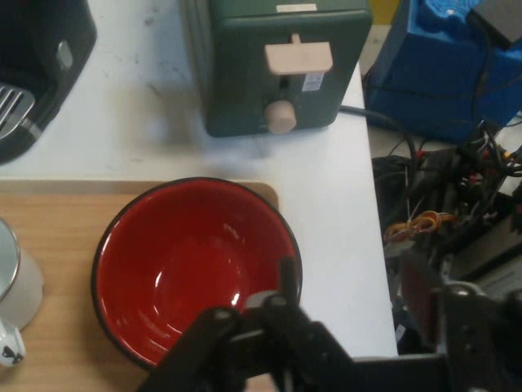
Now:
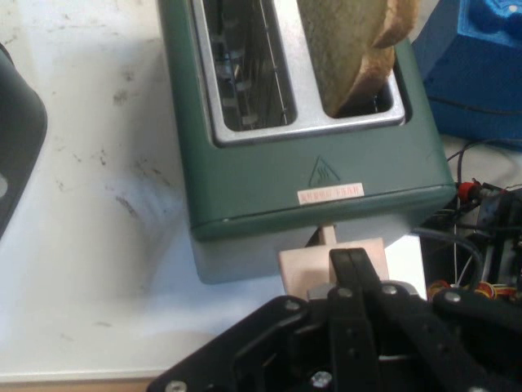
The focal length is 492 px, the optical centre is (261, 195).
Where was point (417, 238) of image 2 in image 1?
[364, 118]
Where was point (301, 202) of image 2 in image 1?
[278, 11]
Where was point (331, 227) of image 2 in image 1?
[297, 34]
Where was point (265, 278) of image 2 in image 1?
[254, 139]
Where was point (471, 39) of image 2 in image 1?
[419, 37]
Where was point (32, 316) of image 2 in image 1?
[85, 153]
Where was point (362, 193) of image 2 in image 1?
[315, 9]
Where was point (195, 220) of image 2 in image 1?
[214, 19]
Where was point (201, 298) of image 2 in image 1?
[207, 149]
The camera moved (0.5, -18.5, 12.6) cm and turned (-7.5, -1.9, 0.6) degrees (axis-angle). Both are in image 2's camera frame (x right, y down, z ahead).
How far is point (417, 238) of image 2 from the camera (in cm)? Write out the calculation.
In image 1: (364, 118)
Lens distortion: small
Corrected for the turn = (364, 118) rotated by (7.5, 1.9, -0.6) degrees = (383, 48)
Shift in y = 48 - 238 = -190 px
Pixels from centre = 48 - 195 = -147 px
Depth = (focal length · move down - pixels from centre · move ahead) / shift = (492 · (-18.5) - (-147) · 12.6) / (-190) = (-9102 - (-1852.2)) / (-190) = -7249.8 / (-190) = 38.2 cm
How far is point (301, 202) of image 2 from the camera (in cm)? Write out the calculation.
In image 1: (278, 11)
Lens distortion: small
Corrected for the turn = (278, 11) rotated by (7.5, 1.9, -0.6) degrees = (294, -67)
Shift in y = -67 - 202 = -269 px
Pixels from centre = -67 - 195 = -262 px
Depth = (focal length · move down - pixels from centre · move ahead) / shift = (492 · (-18.5) - (-262) · 12.6) / (-269) = (-9102 - (-3301.2)) / (-269) = -5800.8 / (-269) = 21.6 cm
